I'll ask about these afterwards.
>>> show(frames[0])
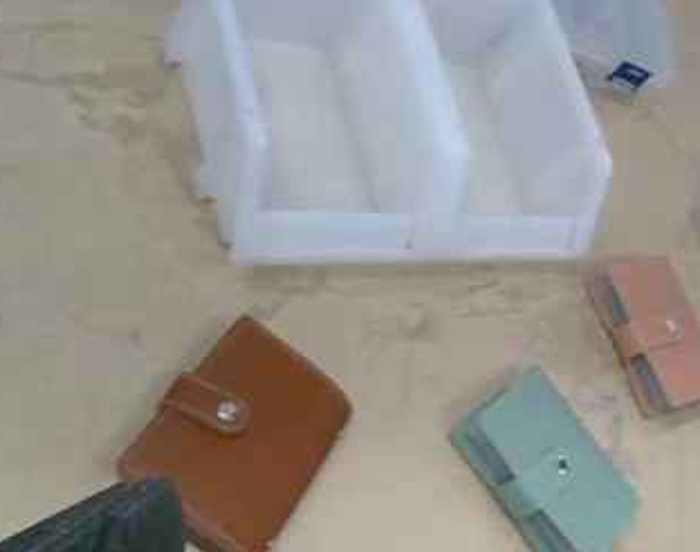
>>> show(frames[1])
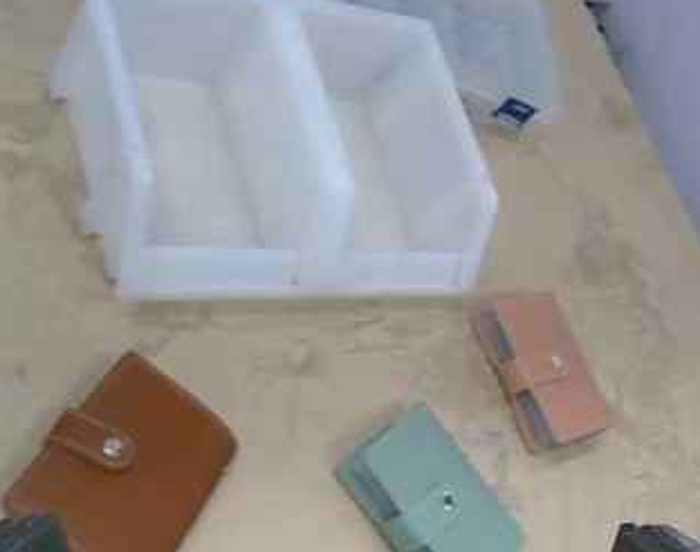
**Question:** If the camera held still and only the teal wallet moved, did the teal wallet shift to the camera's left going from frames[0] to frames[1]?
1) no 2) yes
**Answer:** 2

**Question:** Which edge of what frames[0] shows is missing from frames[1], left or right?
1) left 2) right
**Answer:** 1

